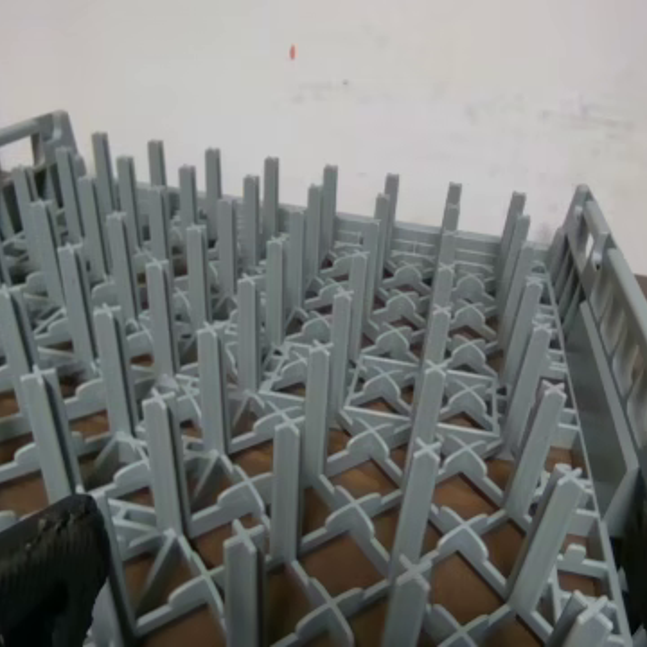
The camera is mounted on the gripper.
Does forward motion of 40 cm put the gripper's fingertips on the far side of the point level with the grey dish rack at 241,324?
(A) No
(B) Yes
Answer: B
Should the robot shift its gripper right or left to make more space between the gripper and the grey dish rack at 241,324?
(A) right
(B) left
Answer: A
